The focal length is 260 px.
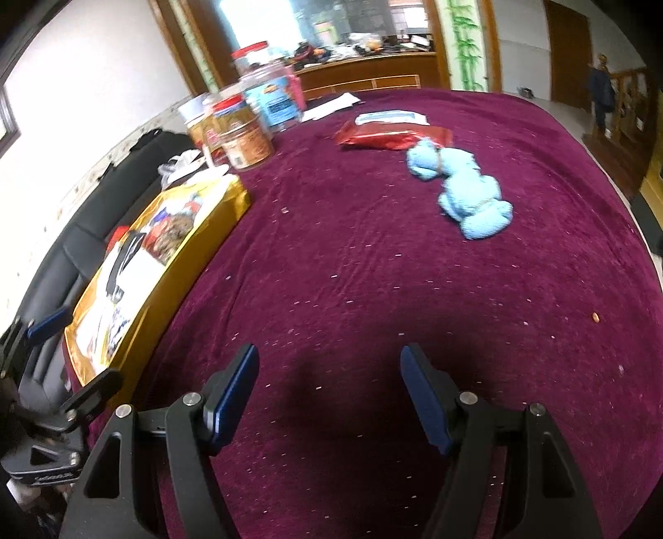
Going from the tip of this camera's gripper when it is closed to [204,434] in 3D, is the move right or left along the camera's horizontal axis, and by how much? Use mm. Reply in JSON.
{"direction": "left", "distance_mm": 40}

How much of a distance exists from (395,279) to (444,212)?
0.296 feet

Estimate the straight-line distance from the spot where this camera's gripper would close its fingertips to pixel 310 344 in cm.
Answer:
5.0

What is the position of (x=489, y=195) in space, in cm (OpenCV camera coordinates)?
(13.1, -6.9, 17.2)

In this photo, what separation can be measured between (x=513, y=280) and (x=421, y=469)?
5.79 inches

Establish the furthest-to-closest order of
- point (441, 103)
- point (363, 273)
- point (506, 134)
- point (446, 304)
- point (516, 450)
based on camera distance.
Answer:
1. point (441, 103)
2. point (506, 134)
3. point (363, 273)
4. point (446, 304)
5. point (516, 450)

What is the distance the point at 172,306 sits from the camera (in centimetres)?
22.7

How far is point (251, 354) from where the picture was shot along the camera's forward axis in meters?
0.105

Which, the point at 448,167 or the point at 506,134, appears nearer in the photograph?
the point at 448,167

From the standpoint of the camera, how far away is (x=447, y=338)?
0.150m

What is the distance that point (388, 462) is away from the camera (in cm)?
11.4

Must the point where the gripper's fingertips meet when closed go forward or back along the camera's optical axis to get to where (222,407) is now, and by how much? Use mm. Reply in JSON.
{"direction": "back", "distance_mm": 60}

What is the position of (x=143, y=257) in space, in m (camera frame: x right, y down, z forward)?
(-0.225, -0.027, 0.247)

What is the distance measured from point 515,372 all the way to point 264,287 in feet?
0.677

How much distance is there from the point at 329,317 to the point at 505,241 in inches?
6.45

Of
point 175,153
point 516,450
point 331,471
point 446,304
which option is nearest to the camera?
point 516,450

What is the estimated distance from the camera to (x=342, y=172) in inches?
12.13

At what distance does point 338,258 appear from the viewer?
21.9cm

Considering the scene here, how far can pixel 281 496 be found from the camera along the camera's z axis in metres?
0.113

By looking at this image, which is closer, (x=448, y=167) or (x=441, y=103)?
(x=448, y=167)

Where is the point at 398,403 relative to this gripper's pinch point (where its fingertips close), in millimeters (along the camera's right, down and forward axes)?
(39, 37, 6)

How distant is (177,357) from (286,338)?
112mm

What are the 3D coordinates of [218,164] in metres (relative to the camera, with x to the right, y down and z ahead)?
(-0.238, -0.244, 0.466)

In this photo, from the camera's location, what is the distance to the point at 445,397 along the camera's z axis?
0.239ft

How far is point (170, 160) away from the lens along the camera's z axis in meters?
0.991

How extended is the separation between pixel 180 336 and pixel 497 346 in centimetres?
26.3

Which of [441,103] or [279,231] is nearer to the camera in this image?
[279,231]
